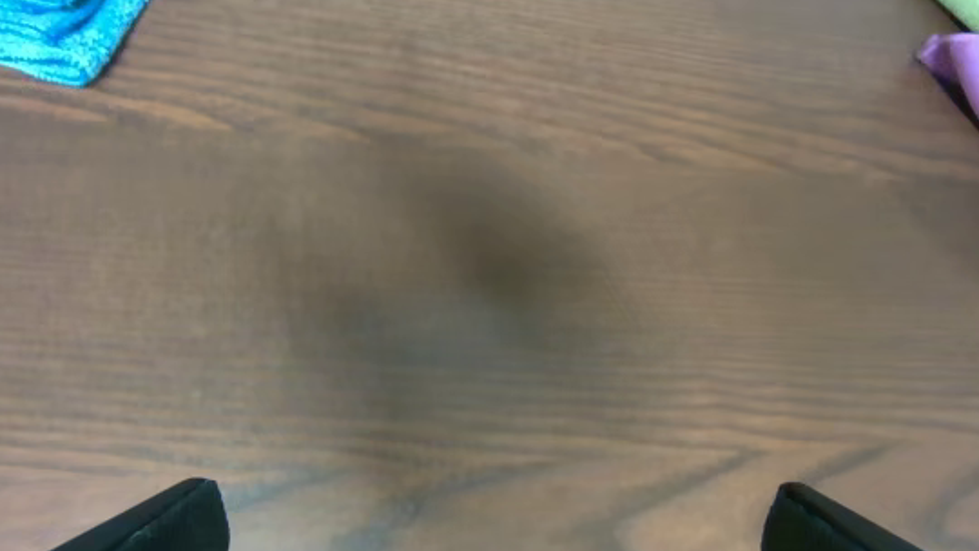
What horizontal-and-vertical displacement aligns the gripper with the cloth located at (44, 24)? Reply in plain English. Lining up the fingers on the cloth located at (44, 24) means moving them 0.223m to the left and 0.069m up.
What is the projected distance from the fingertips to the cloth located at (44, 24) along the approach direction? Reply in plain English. Measured along the approach axis, the fingertips are short of the cloth located at (44, 24) by 0.252m.
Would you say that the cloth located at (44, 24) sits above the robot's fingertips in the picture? Yes.
